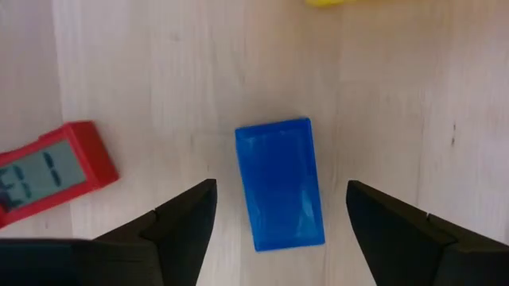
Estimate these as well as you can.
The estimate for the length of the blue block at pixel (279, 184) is 6.0 cm.
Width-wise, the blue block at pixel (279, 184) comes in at 3.5 cm.
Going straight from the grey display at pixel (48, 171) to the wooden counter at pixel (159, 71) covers 7.4 cm.
